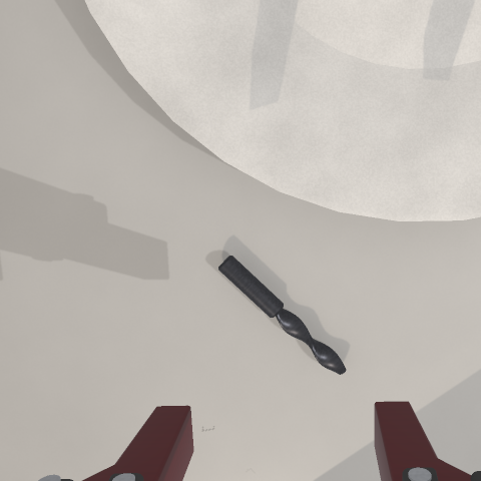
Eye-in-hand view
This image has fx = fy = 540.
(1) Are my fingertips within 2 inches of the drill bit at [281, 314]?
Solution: No
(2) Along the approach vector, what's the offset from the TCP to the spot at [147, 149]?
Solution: Approx. 3.4 inches
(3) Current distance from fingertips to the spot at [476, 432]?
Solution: Approx. 5.0 inches
